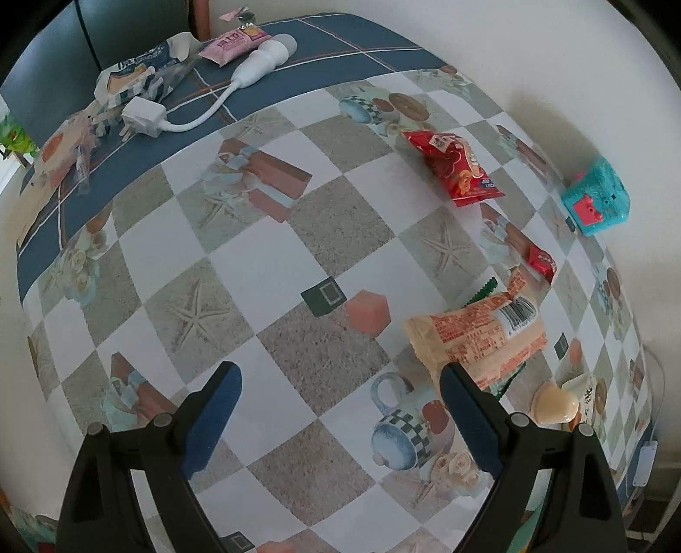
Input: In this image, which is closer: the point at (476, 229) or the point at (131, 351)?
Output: the point at (131, 351)
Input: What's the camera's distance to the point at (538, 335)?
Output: 13.7cm
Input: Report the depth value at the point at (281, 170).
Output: 20.2cm
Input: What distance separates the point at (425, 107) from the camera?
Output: 26.1cm
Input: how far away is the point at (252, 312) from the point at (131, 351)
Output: 10.1cm
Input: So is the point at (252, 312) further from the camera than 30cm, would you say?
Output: no
